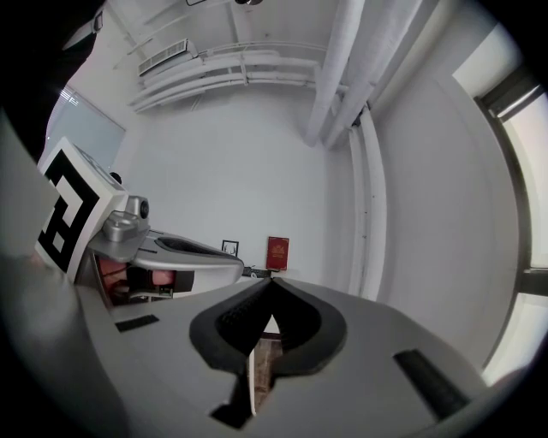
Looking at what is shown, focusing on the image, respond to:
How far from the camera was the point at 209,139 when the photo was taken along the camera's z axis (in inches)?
48.87

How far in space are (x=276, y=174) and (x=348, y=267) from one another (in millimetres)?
1071

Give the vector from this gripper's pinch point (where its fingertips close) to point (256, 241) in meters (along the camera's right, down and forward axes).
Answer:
(-0.157, 0.160, 0.997)

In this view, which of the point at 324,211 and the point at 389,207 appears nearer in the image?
the point at 389,207

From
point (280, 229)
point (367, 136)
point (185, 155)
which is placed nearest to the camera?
point (367, 136)

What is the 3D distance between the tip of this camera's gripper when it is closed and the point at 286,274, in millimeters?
1054

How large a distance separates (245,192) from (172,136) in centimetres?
136.3

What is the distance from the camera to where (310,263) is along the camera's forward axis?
1062 mm

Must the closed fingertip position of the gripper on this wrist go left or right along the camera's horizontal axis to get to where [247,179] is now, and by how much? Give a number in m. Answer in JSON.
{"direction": "left", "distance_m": 0.251}

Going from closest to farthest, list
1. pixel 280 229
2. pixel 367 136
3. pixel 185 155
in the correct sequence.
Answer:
pixel 367 136
pixel 280 229
pixel 185 155

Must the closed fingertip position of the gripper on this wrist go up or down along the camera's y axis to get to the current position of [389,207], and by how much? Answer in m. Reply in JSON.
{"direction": "up", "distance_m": 0.119}

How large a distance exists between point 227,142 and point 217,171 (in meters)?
0.352

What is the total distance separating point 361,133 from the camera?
2.531ft

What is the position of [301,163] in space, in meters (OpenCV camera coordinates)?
(0.254, -0.513, 1.181)

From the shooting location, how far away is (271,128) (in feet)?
4.063

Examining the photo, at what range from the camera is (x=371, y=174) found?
0.663 meters

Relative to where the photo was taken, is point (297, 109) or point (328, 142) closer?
point (328, 142)

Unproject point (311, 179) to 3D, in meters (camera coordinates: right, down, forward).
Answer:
(0.334, -0.354, 1.159)

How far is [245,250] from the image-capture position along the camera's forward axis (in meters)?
1.098

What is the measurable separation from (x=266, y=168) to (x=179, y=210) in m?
0.987

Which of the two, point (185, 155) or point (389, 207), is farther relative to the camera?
point (185, 155)

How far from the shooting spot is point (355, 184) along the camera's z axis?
833mm

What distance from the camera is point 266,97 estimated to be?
130.2 cm

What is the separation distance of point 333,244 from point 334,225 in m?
0.167

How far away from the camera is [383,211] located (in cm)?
59.8

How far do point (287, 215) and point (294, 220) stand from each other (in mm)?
81

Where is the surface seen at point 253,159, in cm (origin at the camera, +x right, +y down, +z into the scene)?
(-21.9, -56.4, 119.7)
